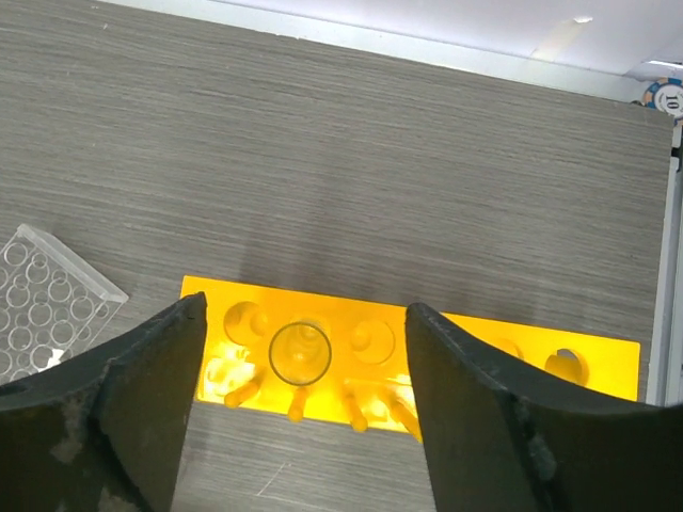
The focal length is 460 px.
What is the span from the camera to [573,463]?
0.057m

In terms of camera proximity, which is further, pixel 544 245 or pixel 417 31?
pixel 417 31

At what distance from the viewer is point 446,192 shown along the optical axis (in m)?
0.338

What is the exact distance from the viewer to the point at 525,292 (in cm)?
33.0

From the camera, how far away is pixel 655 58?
35.5 cm

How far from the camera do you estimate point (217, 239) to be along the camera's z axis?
0.323 metres

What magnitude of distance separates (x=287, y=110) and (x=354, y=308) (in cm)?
18.1

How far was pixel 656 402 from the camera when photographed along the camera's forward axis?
363 mm

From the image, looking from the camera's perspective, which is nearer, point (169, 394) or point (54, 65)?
point (169, 394)

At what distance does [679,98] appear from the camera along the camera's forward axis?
0.373 m

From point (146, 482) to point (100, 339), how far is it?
0.244 m

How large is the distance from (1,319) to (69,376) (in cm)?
27.0

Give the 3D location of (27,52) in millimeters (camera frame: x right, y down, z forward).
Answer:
(-242, -156, 337)

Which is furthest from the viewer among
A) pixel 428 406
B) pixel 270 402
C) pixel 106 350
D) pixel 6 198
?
pixel 6 198

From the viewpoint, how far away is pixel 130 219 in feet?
1.054

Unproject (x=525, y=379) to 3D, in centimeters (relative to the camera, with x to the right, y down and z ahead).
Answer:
(3.3, 2.3, 8.6)

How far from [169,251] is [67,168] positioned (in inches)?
3.92
